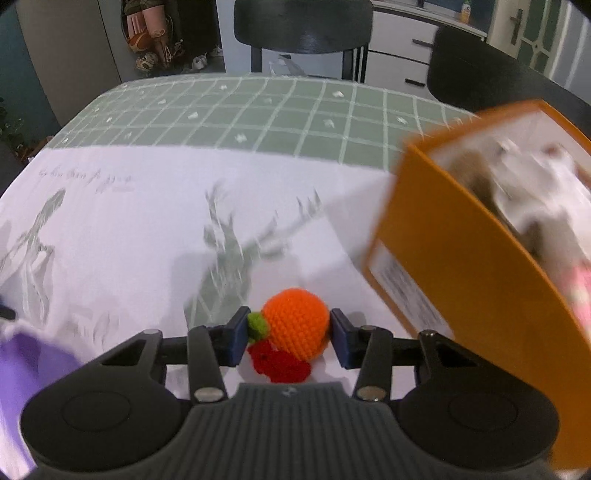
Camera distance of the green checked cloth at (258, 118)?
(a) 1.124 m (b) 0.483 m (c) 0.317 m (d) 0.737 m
(c) 0.317 m

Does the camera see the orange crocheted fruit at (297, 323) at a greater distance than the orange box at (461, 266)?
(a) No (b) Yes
(b) Yes

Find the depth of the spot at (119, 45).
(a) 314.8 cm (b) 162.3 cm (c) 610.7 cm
(b) 162.3 cm

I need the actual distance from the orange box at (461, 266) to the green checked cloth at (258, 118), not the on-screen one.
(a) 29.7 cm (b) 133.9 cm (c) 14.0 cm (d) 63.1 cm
(a) 29.7 cm

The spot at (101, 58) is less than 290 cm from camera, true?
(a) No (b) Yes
(b) Yes

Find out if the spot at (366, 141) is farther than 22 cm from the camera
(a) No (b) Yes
(b) Yes

